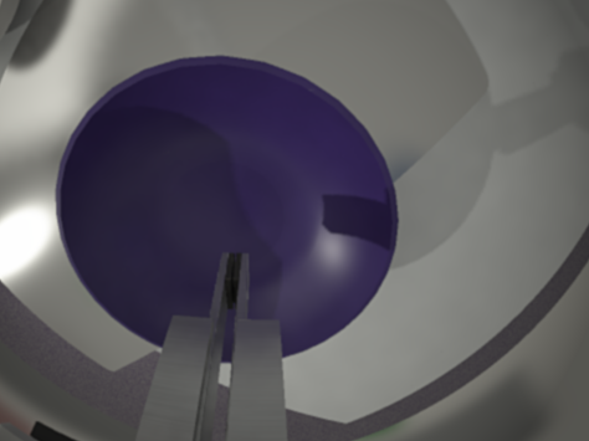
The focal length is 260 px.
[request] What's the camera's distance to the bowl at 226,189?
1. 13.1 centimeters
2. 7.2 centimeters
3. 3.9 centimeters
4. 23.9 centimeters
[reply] 1
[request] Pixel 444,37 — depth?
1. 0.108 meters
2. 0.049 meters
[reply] 1
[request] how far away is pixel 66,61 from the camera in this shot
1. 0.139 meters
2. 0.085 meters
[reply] 2
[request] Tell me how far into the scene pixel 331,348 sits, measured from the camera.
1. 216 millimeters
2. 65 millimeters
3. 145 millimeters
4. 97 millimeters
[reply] 1
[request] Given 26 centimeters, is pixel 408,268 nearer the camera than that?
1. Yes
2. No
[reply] 1
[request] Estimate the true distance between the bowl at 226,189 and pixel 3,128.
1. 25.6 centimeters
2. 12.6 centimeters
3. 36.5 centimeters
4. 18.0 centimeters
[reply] 4
